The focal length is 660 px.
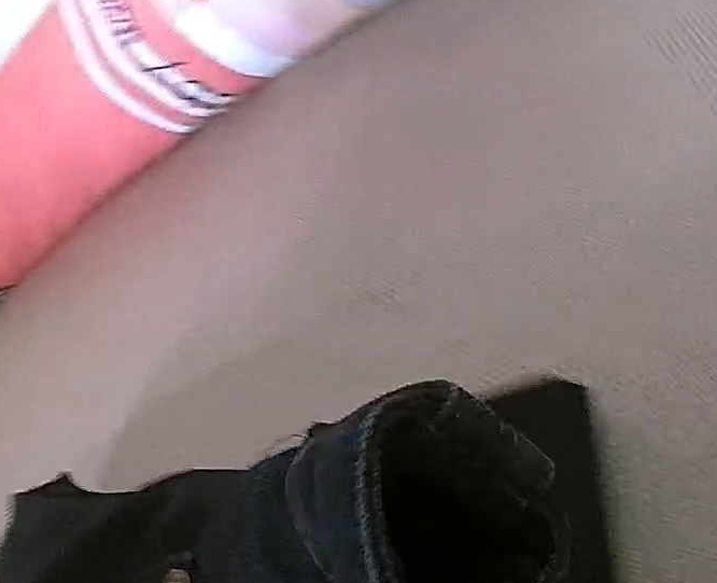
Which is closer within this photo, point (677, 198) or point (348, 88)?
point (677, 198)

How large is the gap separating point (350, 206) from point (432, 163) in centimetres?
4.1

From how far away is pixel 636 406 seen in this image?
15.6cm

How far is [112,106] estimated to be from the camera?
44.3cm

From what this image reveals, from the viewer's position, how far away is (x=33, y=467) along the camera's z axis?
370 mm

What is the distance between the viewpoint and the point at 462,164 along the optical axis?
0.856 feet

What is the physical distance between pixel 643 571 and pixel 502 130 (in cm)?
18.1

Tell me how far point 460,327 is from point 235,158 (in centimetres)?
24.2

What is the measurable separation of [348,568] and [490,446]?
0.112 feet

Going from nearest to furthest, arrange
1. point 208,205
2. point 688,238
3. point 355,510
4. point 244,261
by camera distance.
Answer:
point 355,510 → point 688,238 → point 244,261 → point 208,205

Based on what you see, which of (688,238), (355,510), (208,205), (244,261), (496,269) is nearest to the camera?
(355,510)

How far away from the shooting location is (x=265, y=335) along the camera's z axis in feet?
0.904

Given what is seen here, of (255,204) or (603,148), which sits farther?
(255,204)

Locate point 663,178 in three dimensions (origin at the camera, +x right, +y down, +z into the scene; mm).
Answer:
(94, -41, 196)

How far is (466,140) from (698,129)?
96mm

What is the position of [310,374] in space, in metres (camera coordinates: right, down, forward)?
(-0.017, 0.030, 0.243)

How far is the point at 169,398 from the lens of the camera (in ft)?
0.982

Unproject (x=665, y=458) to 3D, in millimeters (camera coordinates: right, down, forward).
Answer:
(73, 37, 143)

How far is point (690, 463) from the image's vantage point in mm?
138

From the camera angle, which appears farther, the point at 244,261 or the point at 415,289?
the point at 244,261

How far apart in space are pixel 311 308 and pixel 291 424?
0.171 ft

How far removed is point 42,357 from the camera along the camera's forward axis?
0.455 m

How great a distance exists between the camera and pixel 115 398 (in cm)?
33.8
